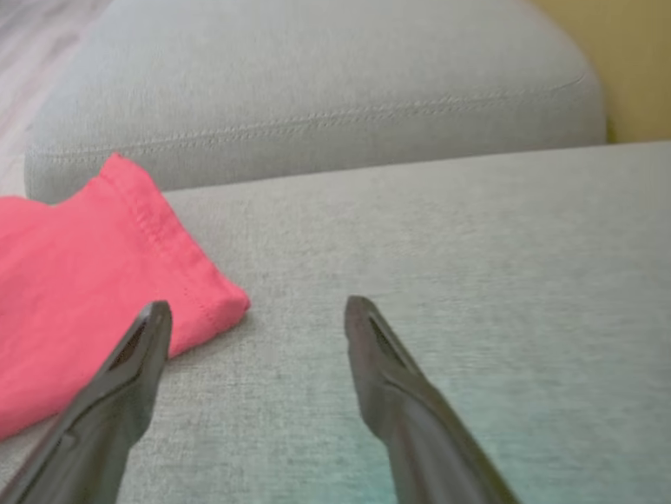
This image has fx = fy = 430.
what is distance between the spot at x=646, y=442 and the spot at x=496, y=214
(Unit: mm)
112 mm.
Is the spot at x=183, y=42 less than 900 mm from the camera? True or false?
True.
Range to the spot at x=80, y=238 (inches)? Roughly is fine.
7 in.
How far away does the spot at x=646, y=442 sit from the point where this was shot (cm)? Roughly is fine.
14 cm.
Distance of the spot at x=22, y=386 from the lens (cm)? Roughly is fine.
13 cm.
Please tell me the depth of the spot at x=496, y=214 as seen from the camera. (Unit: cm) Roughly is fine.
22 cm.
